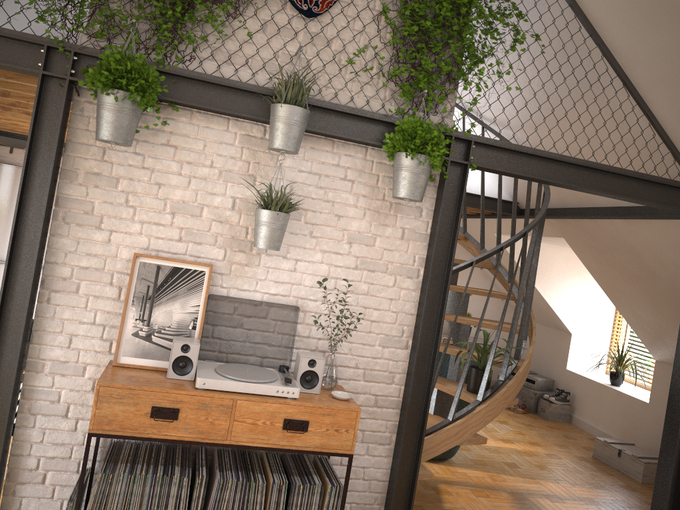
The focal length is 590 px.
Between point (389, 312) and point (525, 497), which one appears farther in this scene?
point (525, 497)

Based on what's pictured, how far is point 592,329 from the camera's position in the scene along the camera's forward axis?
25.6 feet

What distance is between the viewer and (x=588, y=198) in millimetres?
5135

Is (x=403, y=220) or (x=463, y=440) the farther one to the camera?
(x=463, y=440)

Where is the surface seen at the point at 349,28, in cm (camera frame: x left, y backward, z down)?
(-5, -334, -115)

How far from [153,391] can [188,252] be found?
78 centimetres

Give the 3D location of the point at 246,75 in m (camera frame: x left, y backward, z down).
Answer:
(0.51, -3.23, -0.85)

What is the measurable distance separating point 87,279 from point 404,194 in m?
1.73

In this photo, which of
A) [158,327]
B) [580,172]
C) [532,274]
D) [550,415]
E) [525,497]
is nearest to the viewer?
[158,327]

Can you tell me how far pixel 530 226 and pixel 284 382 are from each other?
208 cm

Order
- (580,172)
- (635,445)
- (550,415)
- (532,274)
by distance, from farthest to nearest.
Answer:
(550,415)
(635,445)
(532,274)
(580,172)

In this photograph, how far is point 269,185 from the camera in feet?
10.4

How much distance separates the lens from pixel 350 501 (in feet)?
11.3

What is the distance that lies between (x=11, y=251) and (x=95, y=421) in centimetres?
96

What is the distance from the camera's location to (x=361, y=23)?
133 inches

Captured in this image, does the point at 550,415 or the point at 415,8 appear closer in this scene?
the point at 415,8

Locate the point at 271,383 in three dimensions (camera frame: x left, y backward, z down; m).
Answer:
(0.34, -2.94, 0.77)

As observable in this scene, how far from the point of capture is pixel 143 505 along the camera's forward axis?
2.74 metres

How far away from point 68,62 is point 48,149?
0.45 metres

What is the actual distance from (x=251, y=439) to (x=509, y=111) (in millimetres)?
3641

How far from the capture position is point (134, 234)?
313 centimetres

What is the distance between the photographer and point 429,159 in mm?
3168

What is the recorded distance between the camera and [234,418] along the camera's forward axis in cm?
282
